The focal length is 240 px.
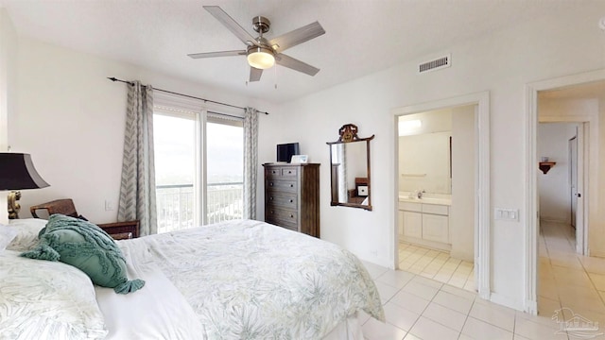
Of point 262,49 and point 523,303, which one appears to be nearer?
point 262,49

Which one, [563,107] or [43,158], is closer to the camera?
[43,158]

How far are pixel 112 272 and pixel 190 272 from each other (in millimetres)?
378

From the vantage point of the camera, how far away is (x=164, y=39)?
242 centimetres

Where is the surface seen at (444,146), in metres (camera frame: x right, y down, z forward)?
(2.46, -0.40, 4.11)

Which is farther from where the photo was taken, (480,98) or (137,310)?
(480,98)

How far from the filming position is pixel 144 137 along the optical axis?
3.11 metres

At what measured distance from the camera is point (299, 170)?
379 centimetres

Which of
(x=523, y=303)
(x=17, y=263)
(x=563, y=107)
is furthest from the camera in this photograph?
(x=563, y=107)

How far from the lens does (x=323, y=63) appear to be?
9.78ft

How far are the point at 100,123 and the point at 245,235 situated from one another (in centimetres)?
234

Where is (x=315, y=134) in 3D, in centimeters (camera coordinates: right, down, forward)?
(22, -62, 416)

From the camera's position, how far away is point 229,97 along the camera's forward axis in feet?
13.3

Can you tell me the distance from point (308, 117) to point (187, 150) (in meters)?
2.08

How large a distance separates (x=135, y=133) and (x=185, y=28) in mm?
1537

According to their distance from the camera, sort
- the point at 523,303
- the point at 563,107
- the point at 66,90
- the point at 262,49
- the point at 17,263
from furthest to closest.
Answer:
the point at 563,107 → the point at 66,90 → the point at 523,303 → the point at 262,49 → the point at 17,263

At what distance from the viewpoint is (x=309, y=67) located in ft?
7.18

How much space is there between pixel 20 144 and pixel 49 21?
48.6 inches

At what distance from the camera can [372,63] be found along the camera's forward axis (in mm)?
3008

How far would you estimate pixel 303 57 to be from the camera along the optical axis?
2771 millimetres

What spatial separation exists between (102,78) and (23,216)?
1.69m

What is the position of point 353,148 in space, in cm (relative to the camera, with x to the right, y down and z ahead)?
(77, -32, 363)

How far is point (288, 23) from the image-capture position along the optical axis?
2129mm
